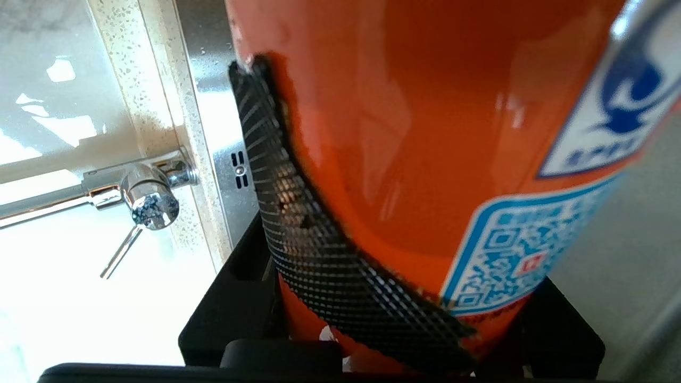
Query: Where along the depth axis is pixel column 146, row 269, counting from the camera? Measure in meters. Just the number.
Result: 0.504
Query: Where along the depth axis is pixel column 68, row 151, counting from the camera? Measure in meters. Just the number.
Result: 0.373
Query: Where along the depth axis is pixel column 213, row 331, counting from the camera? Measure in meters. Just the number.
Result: 0.078
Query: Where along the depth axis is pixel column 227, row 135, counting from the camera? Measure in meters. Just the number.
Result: 0.375
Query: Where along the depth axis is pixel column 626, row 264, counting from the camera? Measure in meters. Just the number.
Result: 0.268
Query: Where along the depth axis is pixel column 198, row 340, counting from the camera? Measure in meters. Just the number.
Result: 0.076
